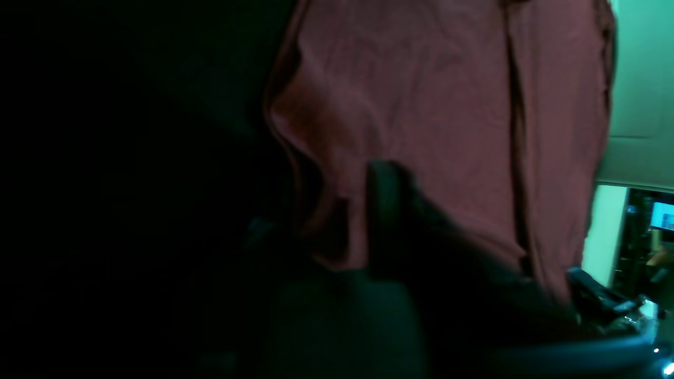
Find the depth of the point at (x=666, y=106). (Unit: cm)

57.1

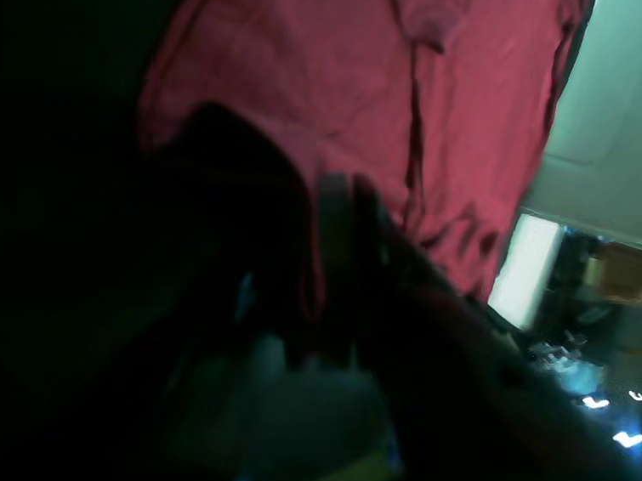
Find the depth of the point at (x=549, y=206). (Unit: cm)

79.3

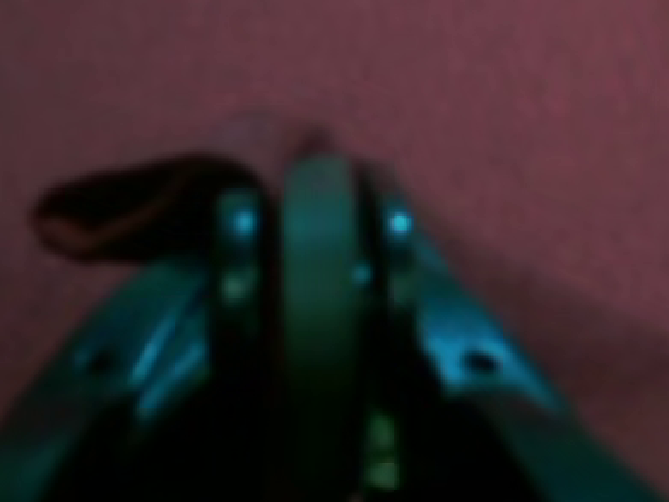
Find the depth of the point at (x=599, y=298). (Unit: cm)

37.7

